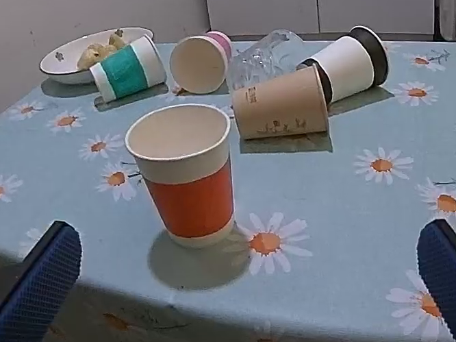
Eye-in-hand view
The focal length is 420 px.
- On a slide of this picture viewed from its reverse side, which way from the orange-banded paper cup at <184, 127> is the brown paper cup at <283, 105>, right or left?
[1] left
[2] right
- [1] left
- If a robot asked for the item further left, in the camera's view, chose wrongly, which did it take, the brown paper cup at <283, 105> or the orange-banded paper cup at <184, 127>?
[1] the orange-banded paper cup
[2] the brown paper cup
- [2] the brown paper cup
